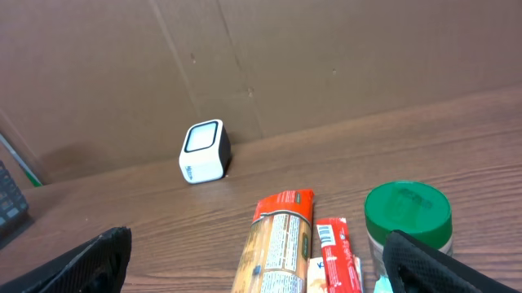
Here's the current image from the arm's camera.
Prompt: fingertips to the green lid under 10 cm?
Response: No.

